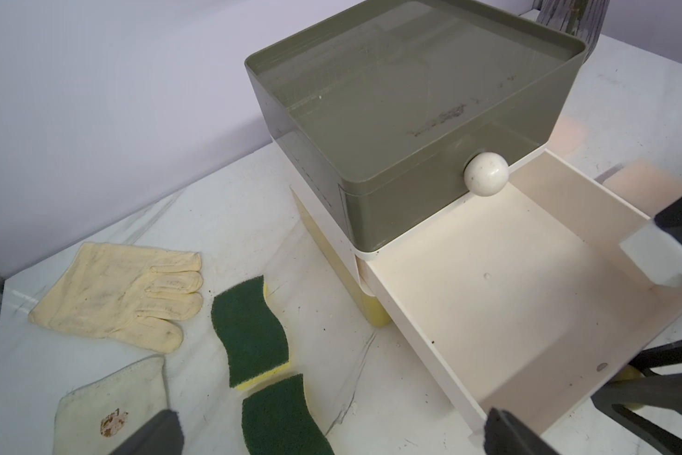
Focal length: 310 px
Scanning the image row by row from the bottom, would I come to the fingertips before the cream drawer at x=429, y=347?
yes
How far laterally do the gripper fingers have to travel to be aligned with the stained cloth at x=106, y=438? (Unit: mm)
left 250 mm
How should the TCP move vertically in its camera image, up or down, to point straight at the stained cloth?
down
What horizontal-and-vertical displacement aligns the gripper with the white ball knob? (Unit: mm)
right 103 mm, up 34 mm
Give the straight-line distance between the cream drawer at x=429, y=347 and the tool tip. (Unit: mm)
~133 mm
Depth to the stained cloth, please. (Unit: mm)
~341 mm
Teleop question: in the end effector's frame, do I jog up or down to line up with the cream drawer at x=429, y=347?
down
